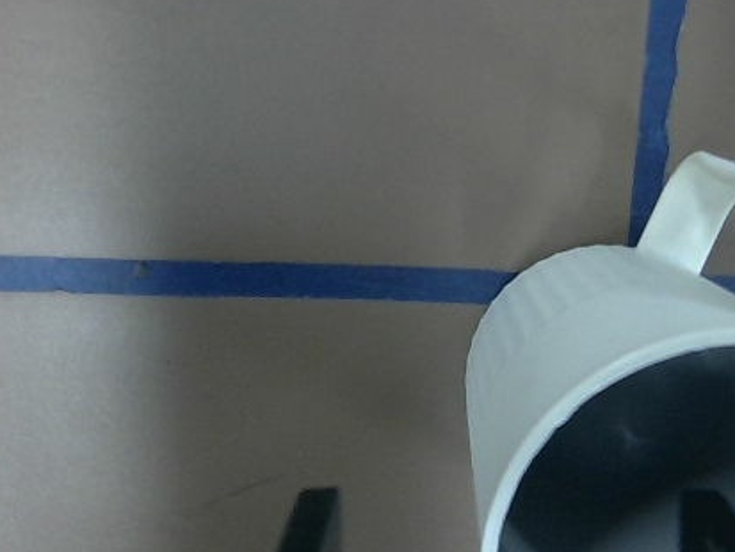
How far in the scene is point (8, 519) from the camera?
10.52 inches

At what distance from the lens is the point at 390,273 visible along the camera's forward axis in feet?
0.810

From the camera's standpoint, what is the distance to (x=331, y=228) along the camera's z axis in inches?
9.65

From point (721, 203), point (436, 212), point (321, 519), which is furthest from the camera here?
point (436, 212)

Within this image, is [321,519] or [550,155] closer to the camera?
[321,519]

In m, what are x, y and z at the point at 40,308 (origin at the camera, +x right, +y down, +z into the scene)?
(-0.096, 0.009, 0.253)

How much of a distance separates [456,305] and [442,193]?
1.35 inches

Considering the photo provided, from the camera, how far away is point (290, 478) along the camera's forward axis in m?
0.261

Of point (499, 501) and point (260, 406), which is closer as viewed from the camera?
point (499, 501)

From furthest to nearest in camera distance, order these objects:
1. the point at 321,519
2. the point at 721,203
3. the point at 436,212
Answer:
1. the point at 436,212
2. the point at 721,203
3. the point at 321,519

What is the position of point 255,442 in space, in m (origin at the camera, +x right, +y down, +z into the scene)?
(-0.034, 0.051, 0.259)

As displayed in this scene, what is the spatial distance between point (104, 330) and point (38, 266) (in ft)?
0.086

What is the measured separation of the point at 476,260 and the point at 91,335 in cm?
11.6

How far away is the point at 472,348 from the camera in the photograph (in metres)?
0.244

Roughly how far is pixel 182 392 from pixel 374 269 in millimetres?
69

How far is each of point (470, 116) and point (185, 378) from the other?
116 millimetres

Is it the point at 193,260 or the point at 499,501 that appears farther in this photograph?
the point at 193,260

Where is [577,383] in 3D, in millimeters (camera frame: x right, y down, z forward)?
(41, 21, 160)

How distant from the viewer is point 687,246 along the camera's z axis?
225mm

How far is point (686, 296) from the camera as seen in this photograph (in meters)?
0.188

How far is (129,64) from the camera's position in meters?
0.238

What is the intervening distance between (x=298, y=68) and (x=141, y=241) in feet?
0.224

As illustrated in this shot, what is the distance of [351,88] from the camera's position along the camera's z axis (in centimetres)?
23.7
